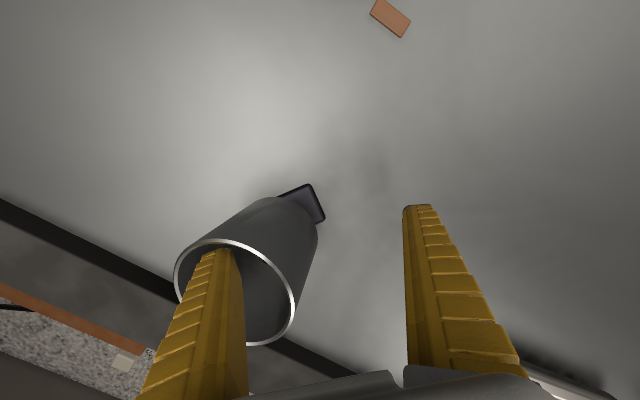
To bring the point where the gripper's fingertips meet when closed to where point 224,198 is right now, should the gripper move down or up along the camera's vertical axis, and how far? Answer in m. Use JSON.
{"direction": "up", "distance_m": 0.033}

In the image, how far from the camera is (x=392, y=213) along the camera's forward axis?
0.825 ft

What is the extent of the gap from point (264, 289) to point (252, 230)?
0.303 feet

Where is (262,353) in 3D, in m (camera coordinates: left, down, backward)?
(0.066, 0.177, -0.263)

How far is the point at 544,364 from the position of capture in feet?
1.01

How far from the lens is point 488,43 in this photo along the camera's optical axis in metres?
0.21

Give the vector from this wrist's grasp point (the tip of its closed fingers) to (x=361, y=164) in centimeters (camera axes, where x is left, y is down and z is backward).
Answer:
(-4.4, -6.8, -7.2)

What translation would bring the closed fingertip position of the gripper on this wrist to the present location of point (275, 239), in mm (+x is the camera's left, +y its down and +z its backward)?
(31, -4, 5)

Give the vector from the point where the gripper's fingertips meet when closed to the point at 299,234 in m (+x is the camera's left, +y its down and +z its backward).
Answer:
(0.016, -0.003, -0.023)

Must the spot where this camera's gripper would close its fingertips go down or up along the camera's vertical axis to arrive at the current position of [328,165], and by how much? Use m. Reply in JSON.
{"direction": "up", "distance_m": 0.067}

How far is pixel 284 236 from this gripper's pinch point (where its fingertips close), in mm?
27

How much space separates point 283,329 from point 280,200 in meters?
0.11

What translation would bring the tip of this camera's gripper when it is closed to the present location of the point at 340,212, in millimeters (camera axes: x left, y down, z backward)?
(-23, -18, -84)

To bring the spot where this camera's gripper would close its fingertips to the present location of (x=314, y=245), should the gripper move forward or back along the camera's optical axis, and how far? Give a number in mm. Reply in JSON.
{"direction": "forward", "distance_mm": 50}

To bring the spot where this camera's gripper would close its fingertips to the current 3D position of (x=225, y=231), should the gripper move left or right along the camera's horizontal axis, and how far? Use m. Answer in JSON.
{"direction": "left", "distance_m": 0.063}

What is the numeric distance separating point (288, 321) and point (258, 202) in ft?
0.35

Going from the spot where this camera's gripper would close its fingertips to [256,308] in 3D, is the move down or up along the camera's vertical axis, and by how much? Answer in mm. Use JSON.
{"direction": "down", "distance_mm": 64}

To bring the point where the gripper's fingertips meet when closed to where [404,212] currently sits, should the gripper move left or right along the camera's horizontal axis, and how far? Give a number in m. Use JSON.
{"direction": "right", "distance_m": 0.057}

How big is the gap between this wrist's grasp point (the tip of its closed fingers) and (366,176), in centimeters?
10.6

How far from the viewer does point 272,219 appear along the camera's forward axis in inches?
7.09
